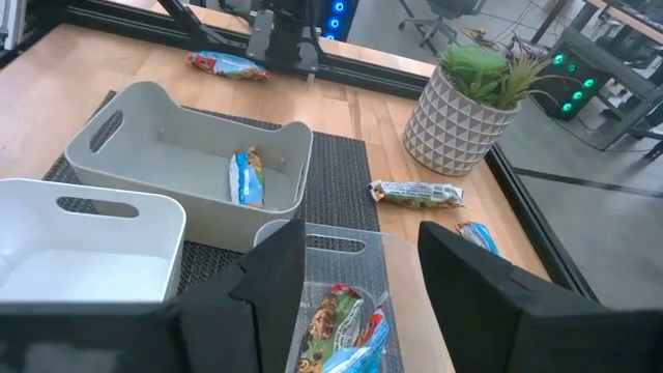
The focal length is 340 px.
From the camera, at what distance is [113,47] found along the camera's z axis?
52.0cm

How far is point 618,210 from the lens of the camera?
229.9 cm

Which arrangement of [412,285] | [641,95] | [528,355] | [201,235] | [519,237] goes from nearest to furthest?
[528,355], [201,235], [412,285], [519,237], [641,95]

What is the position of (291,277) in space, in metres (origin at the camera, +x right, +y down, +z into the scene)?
(-0.010, 0.023, 0.084)

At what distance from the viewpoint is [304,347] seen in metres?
0.283

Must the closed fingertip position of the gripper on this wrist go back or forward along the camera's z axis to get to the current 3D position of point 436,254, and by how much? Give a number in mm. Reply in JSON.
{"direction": "back", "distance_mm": 19}

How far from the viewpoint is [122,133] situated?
0.339 metres

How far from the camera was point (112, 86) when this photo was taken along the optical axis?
457 millimetres

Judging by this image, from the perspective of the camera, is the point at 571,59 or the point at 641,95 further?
the point at 571,59

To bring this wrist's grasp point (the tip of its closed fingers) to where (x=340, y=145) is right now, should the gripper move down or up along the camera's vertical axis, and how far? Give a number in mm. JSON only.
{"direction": "up", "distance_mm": 78}

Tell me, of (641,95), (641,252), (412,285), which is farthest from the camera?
(641,95)

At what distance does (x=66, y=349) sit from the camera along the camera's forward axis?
0.035 m

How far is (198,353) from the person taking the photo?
1.54 inches

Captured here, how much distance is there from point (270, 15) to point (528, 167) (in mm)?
2301

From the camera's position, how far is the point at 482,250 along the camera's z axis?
8.2cm

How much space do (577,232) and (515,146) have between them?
0.797 meters

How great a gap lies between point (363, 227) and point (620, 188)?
304.1 centimetres

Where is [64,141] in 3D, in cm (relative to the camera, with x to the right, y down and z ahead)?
(-30.0, -5.0, 37.2)

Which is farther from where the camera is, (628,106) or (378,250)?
(628,106)

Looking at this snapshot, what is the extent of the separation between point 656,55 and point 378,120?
3639mm

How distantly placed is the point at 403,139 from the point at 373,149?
0.217 feet

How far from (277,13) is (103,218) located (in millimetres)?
431

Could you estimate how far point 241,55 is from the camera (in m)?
0.583

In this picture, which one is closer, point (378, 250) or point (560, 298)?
point (560, 298)

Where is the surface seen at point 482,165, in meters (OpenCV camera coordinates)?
(0.258, -0.035, 0.569)

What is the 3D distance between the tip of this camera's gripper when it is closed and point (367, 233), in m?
0.184

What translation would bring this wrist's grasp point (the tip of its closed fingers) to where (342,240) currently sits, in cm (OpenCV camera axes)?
(0.0, 3.2, 19.9)
